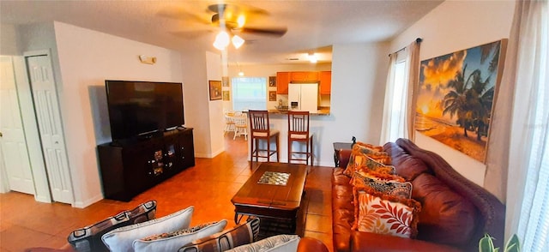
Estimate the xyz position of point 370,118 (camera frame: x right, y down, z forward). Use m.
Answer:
(1.74, -0.13, 4.24)

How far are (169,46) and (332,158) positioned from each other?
3.65 metres

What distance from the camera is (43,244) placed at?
227cm

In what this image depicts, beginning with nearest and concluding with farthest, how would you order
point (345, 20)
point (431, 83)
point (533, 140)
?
1. point (533, 140)
2. point (431, 83)
3. point (345, 20)

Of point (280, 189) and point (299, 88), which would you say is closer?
point (280, 189)

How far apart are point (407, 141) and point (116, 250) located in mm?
2755

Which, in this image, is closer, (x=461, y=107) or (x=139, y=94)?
(x=461, y=107)

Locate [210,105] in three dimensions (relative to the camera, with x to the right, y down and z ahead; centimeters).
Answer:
(-135, -44, 491)

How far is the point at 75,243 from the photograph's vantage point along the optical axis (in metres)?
1.12

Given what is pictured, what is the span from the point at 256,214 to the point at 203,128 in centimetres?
324

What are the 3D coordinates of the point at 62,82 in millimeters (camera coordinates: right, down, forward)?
(-2484, -507, 2729)

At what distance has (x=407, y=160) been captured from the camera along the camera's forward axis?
2.23m

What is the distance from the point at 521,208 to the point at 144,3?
9.65 feet

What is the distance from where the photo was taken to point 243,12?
2.34 m

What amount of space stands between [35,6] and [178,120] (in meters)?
2.36

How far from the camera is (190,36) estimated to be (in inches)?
133

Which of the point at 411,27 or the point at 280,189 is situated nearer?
the point at 280,189

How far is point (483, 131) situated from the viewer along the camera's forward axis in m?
1.49

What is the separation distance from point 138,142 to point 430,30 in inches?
150

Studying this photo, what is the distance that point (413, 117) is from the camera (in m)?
2.54

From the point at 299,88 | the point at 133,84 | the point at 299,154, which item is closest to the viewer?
the point at 133,84

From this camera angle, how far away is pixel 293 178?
8.89ft

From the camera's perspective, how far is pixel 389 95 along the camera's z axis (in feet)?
11.3
